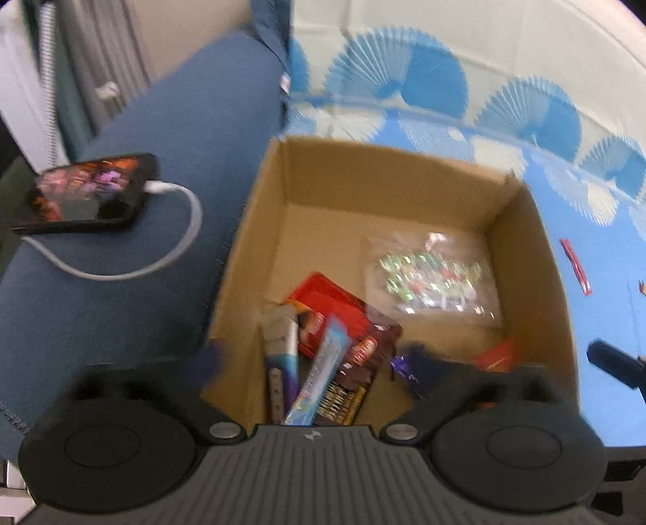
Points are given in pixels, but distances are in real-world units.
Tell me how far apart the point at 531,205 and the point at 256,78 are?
15.58 inches

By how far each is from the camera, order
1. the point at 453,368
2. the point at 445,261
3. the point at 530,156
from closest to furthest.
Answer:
the point at 453,368 → the point at 445,261 → the point at 530,156

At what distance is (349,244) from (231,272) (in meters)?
0.168

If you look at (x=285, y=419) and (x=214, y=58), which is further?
(x=214, y=58)

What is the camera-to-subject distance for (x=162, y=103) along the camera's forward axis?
0.282m

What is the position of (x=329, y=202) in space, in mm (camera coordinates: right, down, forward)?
(16, -79, 349)

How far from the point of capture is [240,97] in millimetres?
333

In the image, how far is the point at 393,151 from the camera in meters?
0.276

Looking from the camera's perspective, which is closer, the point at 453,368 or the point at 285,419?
the point at 453,368

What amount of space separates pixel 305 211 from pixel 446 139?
1.090 ft

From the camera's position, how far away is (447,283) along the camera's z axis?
0.297 metres

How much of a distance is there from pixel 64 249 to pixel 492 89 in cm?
65.2

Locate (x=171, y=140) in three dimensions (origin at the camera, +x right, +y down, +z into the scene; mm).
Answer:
(-142, -128, 253)

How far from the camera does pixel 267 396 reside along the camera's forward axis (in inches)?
9.70

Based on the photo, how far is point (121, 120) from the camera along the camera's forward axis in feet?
0.865

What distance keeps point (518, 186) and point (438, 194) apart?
97 mm

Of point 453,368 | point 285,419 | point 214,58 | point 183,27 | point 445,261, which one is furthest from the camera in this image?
point 183,27

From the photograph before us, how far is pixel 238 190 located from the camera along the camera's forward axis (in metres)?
0.311

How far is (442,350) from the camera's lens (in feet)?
0.909

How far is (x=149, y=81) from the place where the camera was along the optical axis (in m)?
0.655

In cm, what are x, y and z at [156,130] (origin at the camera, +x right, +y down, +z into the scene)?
(-16.4, -14.4, 25.6)

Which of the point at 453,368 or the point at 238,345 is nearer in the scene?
the point at 453,368

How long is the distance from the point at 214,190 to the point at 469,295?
0.281 metres
